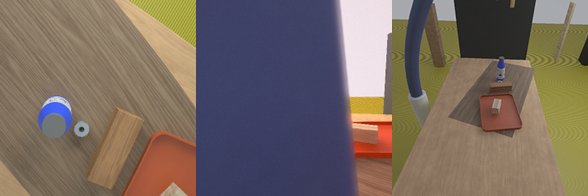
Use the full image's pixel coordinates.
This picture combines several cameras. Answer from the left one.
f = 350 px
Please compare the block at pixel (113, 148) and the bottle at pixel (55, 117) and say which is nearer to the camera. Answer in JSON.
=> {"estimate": "bottle"}
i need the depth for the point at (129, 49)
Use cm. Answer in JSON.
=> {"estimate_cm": 57.8}
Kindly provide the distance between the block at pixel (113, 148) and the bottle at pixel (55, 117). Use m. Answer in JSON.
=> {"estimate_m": 0.154}
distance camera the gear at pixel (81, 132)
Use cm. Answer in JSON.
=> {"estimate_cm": 57.1}
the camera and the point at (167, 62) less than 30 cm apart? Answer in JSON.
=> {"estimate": false}
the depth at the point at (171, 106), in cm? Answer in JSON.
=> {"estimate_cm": 59.5}
